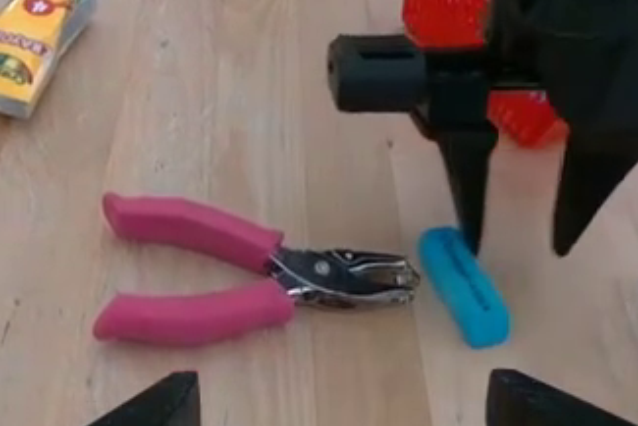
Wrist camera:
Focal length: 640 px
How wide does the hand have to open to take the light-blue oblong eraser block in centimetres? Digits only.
2.3

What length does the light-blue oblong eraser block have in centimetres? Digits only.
6.2

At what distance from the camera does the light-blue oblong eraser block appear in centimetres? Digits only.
28.0

